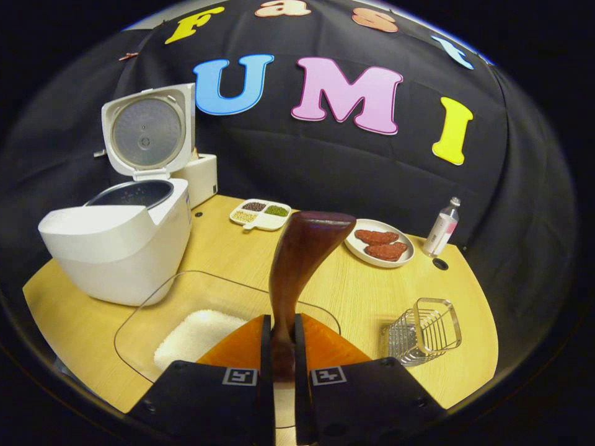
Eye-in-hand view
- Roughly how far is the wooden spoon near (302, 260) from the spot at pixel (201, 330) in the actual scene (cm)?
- Roughly 23.3 centimeters.
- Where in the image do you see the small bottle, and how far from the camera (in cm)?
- (441, 220), 43.2 centimeters
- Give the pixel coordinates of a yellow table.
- (354, 297)
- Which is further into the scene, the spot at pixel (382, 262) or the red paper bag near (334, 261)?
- The camera can't see the red paper bag from here.
